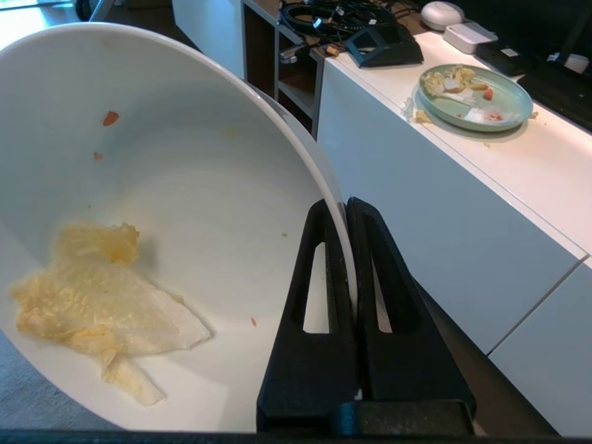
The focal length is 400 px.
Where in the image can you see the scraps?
(95, 301)

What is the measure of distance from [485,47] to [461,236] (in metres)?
0.440

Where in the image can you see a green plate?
[476,98]

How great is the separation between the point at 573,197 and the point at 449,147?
0.630ft

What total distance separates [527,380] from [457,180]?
0.361m

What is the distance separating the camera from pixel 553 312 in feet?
1.825

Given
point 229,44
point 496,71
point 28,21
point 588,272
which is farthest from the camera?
point 28,21

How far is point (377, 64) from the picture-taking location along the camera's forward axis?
770 mm

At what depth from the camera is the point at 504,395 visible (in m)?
0.771

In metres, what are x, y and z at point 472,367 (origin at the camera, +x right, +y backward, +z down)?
(0.363, -0.805, 0.301)

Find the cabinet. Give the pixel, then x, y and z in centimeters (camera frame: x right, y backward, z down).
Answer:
[458, 203], at (26.2, -63.3, -2.9)

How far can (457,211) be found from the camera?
0.641m

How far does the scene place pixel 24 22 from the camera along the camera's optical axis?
175.4cm

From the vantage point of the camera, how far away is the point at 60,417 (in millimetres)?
716

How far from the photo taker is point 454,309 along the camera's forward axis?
2.446 feet

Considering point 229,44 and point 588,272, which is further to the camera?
point 229,44

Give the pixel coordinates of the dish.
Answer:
(174, 184)

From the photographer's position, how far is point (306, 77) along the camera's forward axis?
39.88 inches

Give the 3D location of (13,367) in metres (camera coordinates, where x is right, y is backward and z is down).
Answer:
(-0.534, -0.772, 0.276)

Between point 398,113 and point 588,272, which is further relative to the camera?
point 398,113

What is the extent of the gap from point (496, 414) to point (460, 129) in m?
0.545
